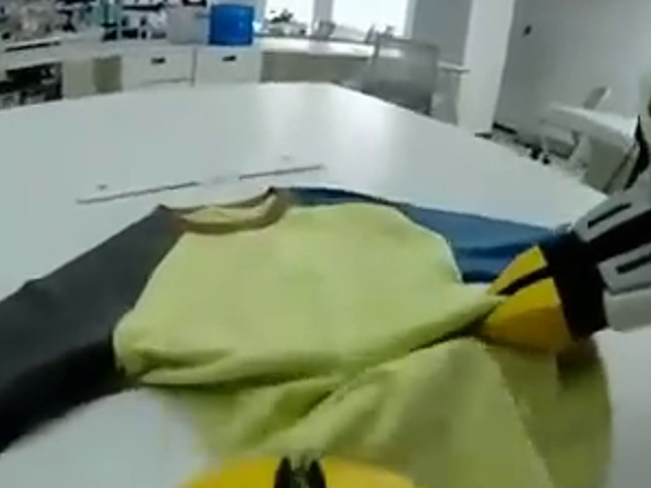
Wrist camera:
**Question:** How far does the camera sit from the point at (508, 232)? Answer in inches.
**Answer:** 18.3 inches

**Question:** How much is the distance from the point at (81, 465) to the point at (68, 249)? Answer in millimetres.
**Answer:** 212 millimetres

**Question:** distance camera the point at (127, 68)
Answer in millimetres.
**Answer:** 2063 millimetres

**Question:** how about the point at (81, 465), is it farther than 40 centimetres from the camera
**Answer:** No

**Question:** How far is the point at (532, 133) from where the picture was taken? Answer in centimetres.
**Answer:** 472.8 centimetres

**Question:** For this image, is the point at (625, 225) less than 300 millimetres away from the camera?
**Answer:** Yes

